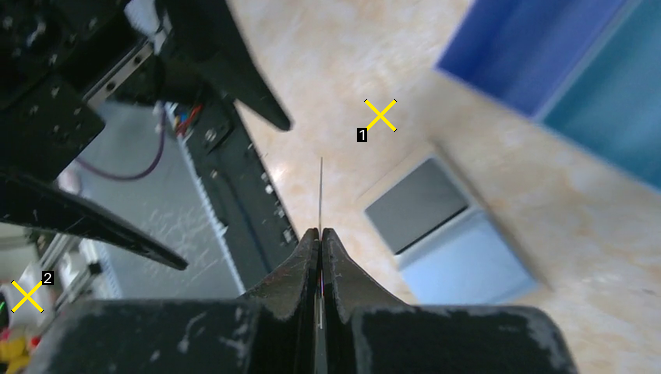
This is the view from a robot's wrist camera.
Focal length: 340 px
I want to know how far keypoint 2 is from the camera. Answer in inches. 32.6 in.
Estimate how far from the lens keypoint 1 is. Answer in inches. 13.1 in.
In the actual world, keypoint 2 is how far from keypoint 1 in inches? 39.4 in.
